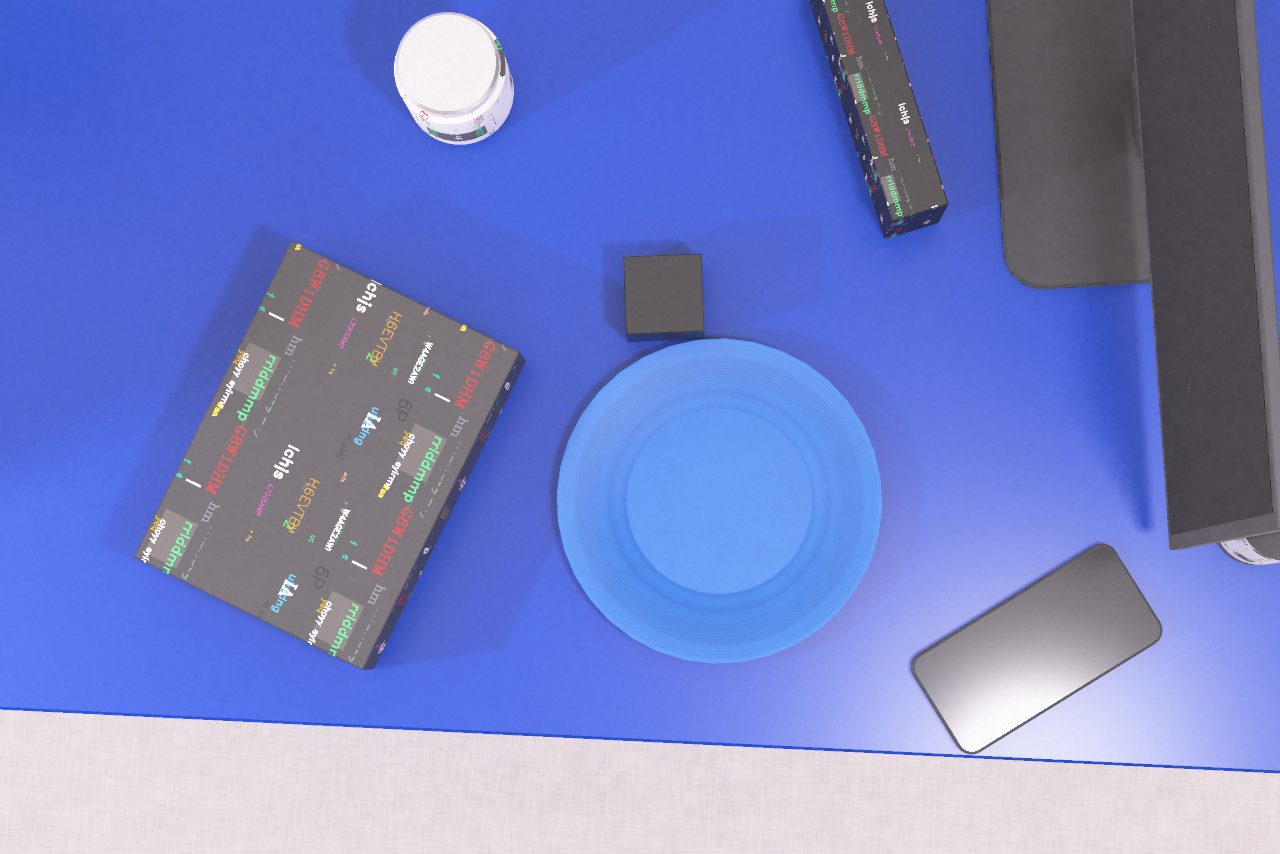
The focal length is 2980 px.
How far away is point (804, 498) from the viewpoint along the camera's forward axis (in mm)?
1948

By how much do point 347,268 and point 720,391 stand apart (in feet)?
0.839

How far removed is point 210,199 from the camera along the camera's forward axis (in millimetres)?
1975

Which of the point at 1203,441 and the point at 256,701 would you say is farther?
the point at 256,701

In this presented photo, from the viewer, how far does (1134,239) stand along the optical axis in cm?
194.8

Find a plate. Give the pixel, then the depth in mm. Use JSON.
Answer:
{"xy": [719, 501], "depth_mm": 1949}

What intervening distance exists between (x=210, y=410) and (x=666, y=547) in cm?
30.8

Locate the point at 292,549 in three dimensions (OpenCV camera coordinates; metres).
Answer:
(-0.220, 0.078, 1.889)

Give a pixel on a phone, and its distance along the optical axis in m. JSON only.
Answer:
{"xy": [1036, 649], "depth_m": 1.933}

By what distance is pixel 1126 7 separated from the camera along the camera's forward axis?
6.428 feet

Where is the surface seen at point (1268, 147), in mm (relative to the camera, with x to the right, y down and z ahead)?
(413, -184, 1961)

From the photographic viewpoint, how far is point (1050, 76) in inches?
77.06

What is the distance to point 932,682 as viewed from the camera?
6.342 feet

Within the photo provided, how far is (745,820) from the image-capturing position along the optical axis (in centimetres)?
287.0

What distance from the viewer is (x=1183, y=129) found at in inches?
67.17

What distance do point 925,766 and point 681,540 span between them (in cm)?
98.8

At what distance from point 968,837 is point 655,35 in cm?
114.4

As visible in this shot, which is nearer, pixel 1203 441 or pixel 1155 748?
pixel 1203 441
